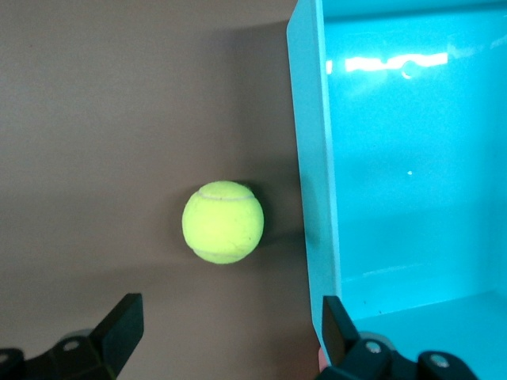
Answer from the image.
- the tennis ball at (223, 219) offset left or right: Left: 1.3 cm
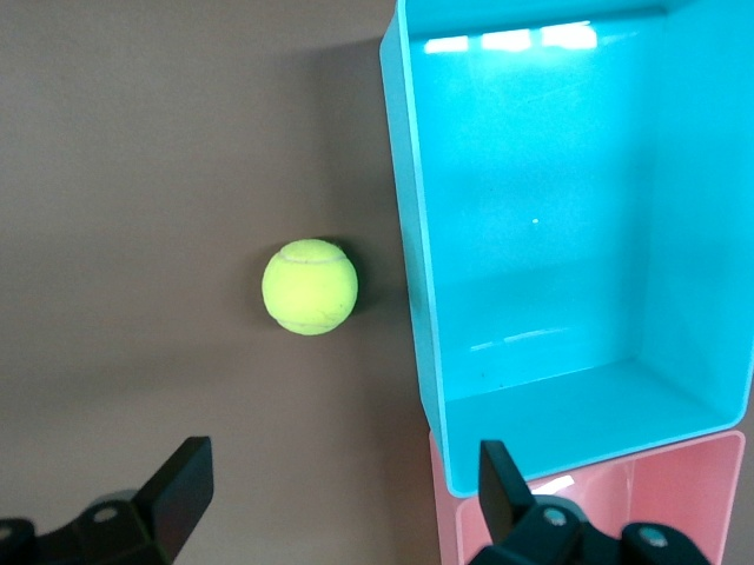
- the pink bin at (679, 485) offset left or right: Right: 29.4 cm
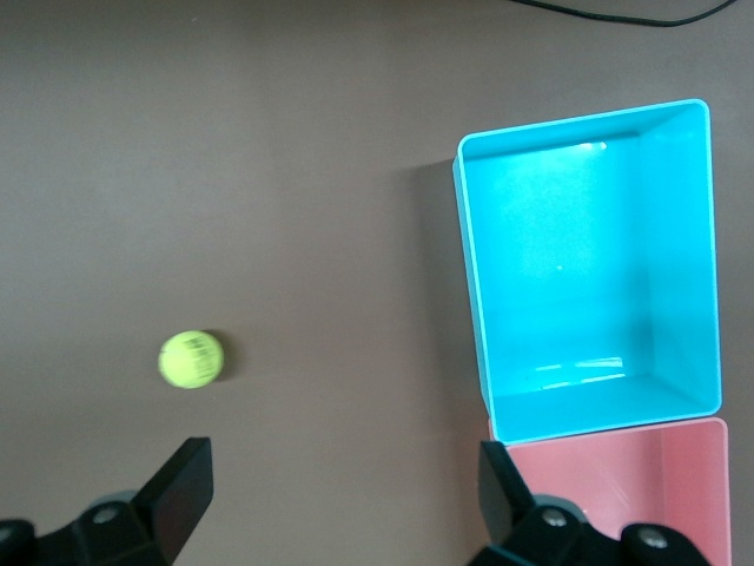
- the tennis ball at (192, 354) offset left or right: Left: 20.1 cm
